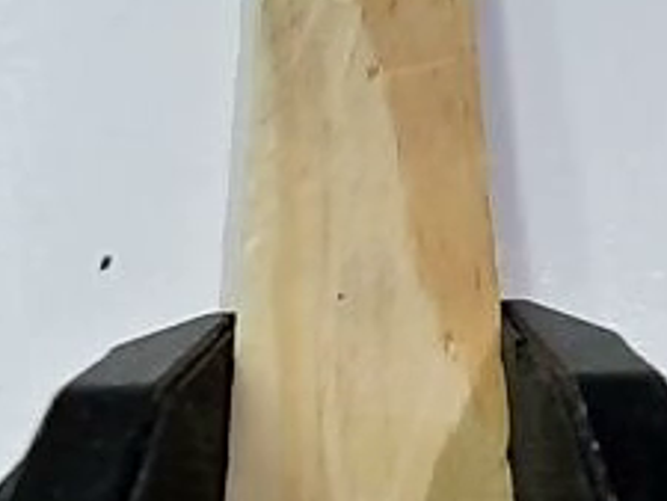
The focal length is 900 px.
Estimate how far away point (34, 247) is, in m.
0.10
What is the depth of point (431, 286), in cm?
9.8
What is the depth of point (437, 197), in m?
0.10
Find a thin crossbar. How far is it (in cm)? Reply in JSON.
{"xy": [366, 37], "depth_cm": 11.3}
